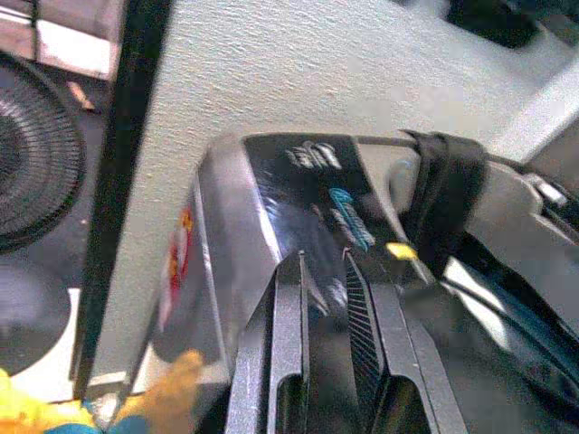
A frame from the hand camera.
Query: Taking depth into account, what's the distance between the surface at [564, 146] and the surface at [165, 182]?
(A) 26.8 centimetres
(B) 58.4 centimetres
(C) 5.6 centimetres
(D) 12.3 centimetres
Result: (B)
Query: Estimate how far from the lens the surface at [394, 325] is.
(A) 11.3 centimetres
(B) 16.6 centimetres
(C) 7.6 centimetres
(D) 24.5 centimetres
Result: (C)
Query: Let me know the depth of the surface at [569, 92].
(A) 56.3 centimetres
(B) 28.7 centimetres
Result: (A)
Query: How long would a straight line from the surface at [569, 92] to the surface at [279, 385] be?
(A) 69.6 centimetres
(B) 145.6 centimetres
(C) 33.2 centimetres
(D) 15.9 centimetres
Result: (A)
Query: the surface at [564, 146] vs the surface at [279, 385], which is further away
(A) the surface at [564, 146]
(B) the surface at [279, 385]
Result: (A)
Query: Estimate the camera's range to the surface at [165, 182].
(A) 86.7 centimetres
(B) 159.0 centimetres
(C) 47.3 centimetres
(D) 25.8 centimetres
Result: (C)
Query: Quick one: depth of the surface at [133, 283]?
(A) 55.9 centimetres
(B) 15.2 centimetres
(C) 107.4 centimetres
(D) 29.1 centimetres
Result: (A)
